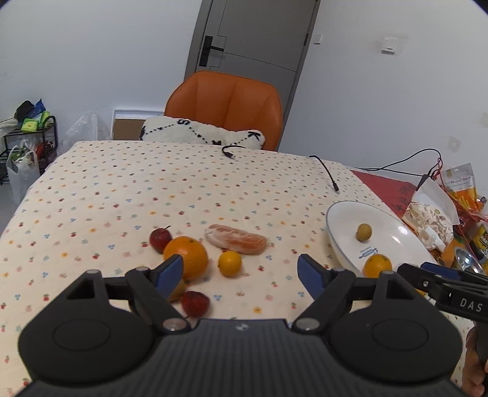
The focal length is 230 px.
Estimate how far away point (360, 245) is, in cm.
30.4
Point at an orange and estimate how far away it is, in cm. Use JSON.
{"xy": [190, 248], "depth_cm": 19.6}
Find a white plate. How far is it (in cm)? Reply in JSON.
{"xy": [392, 239], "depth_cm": 32.2}
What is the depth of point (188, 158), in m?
0.422
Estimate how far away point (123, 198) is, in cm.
28.0
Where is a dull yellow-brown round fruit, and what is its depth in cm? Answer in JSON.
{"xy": [365, 231], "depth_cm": 30.2}
